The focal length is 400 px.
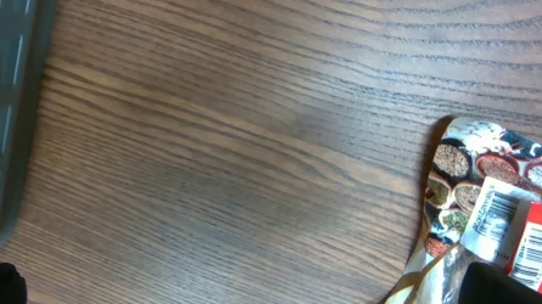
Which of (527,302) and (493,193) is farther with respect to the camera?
(493,193)

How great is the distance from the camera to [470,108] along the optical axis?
9.10 inches

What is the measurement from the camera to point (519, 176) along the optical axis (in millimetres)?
214

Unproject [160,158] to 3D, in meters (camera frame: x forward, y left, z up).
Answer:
(0.241, 0.069, -0.004)

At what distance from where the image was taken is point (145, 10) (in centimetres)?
22.4

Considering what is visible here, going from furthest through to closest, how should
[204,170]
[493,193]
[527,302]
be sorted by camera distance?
[204,170], [493,193], [527,302]

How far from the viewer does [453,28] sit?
22.3cm

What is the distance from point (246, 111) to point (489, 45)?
5.40 inches

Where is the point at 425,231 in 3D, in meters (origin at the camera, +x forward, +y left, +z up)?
(0.238, -0.088, -0.046)

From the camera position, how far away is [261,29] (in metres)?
0.225

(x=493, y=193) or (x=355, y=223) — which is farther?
(x=355, y=223)

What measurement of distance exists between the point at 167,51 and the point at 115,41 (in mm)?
33

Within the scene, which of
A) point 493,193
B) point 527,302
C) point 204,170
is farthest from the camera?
point 204,170

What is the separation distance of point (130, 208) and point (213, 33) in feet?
0.399

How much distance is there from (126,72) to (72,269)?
0.458 ft

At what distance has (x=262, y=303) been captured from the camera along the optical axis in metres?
0.258

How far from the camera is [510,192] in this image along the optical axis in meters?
0.212

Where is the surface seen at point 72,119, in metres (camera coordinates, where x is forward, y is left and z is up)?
(0.237, 0.125, 0.020)

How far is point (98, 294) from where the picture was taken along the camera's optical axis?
0.261m

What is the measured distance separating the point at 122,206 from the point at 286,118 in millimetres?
119

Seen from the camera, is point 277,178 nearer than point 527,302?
No

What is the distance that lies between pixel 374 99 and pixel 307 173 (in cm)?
5.7

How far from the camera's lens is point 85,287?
0.260 m
